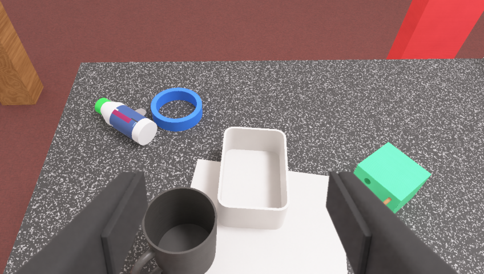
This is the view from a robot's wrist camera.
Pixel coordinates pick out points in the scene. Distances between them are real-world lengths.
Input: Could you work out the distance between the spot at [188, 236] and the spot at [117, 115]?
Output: about 0.249m
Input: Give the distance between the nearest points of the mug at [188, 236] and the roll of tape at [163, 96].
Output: about 0.187m
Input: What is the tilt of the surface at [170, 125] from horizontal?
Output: about 89°
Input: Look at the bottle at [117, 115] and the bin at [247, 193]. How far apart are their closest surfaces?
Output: about 0.127m
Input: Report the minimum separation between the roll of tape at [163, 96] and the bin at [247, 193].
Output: about 0.085m
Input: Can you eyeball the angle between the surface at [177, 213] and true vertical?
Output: about 2°
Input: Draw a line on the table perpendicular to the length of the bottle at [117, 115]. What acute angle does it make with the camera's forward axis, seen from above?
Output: about 34°
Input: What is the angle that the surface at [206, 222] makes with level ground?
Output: about 88°
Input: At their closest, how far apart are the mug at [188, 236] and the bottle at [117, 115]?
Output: about 0.162m
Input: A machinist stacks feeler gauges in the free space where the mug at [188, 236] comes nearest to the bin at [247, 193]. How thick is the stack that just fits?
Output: about 0.020m
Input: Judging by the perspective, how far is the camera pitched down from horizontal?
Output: about 49°
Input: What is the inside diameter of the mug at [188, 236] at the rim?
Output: about 0.083m
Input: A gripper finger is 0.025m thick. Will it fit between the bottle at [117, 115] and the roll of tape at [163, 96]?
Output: no
